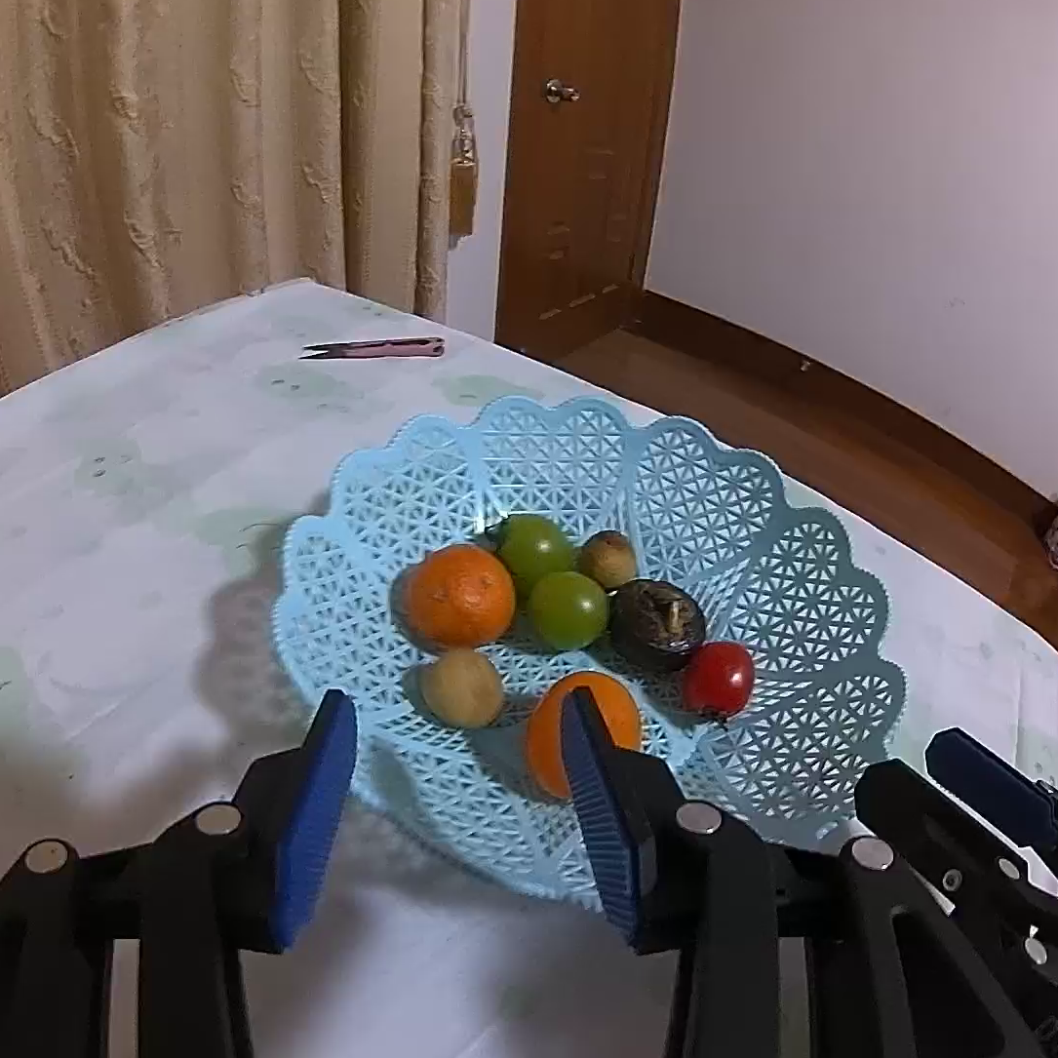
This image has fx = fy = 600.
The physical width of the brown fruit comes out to 2.6 centimeters.
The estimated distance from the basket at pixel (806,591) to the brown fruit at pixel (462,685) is 14.4 centimeters.
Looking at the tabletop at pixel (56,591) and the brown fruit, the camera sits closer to the brown fruit.
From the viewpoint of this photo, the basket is 21.3 centimeters away.
